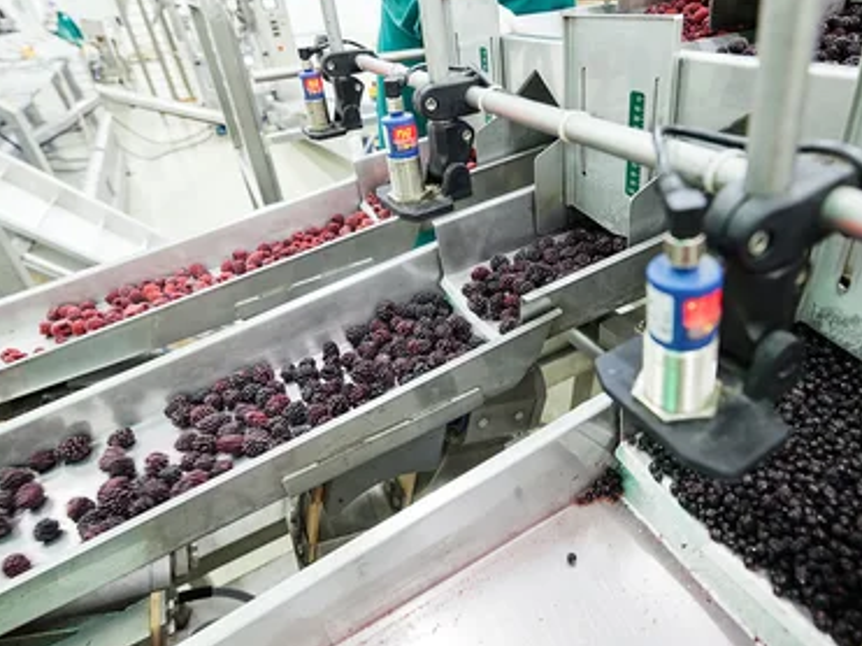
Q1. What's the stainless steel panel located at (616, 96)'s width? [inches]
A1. 5.4 in

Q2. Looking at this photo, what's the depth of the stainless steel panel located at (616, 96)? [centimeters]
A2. 82.6 cm

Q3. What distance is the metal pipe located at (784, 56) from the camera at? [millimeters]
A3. 307 mm

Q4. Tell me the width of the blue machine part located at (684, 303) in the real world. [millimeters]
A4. 39 mm

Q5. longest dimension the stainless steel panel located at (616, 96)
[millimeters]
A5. 270 mm

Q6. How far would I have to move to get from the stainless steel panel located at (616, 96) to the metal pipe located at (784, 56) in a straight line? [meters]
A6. 0.537 m

